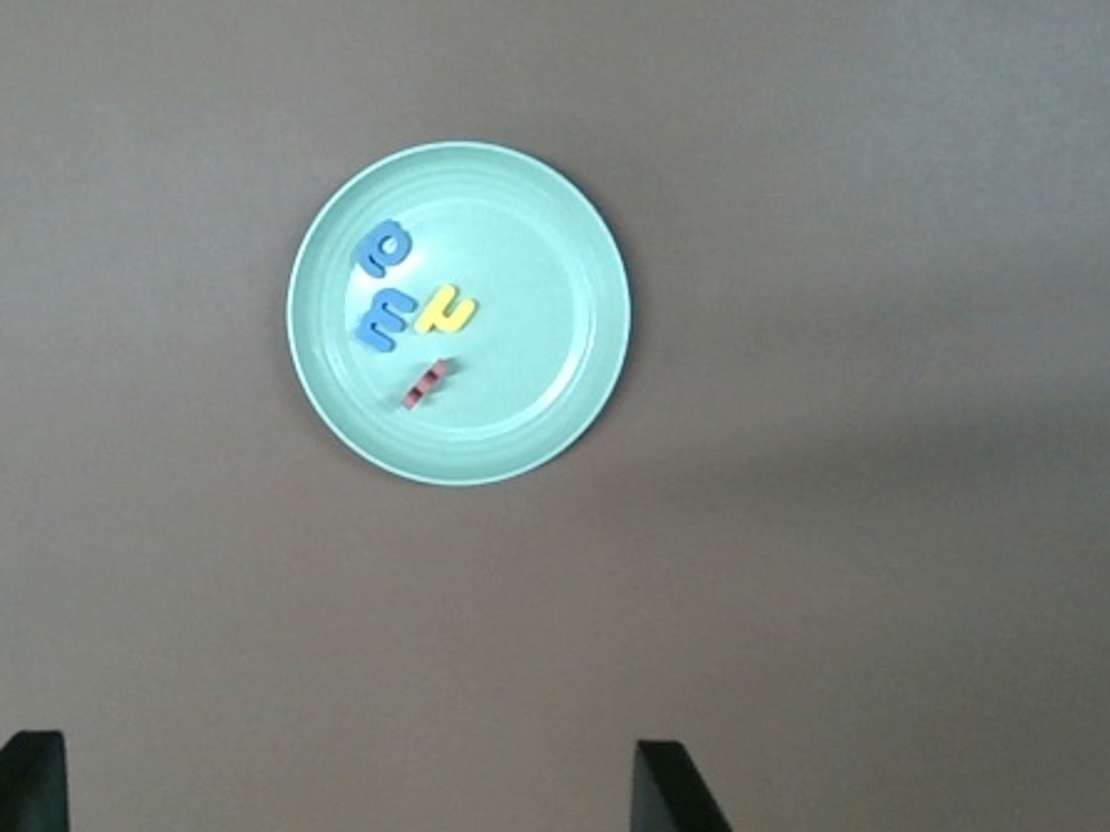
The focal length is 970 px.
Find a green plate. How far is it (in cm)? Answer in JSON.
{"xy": [564, 227], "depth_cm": 55.8}
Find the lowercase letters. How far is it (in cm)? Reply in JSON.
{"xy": [430, 316], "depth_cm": 57.7}
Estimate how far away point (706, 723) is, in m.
0.608
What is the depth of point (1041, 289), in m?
0.547
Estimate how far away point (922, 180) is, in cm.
54.4
